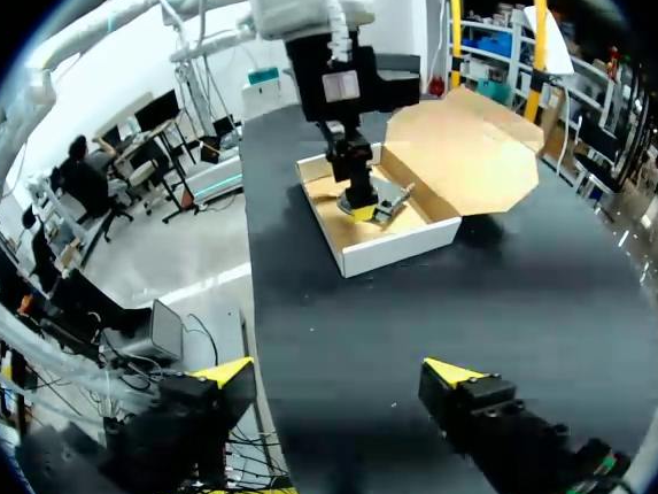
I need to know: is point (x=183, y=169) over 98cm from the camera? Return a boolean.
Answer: True
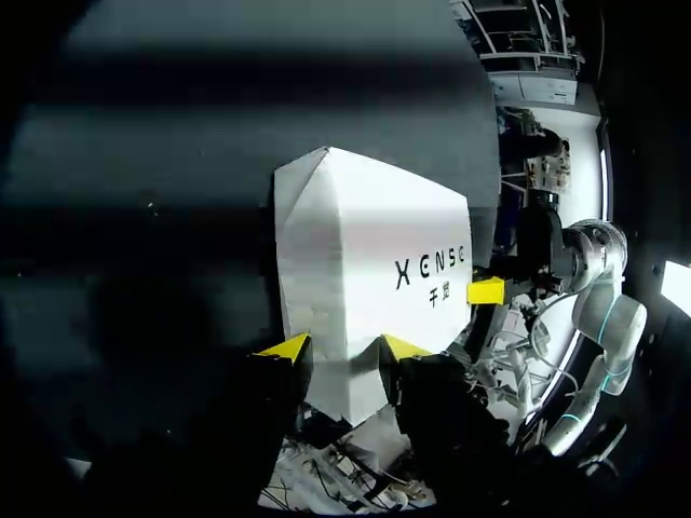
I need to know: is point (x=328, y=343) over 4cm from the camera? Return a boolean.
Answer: True
